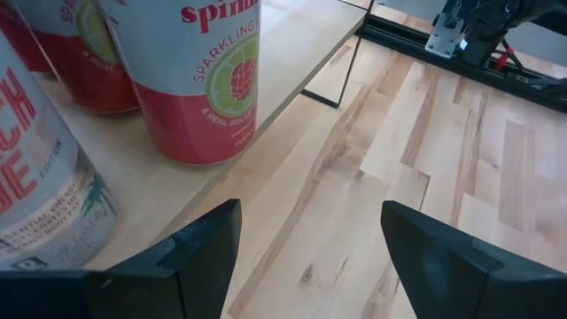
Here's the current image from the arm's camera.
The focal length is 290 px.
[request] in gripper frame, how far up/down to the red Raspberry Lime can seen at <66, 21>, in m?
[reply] up by 0.072
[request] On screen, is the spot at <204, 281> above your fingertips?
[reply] no
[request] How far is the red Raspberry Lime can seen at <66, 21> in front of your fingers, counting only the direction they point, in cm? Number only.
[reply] 5.4
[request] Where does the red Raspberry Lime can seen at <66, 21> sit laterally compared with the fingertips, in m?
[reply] left by 0.115
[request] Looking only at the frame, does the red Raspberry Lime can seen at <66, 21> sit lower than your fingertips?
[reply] no
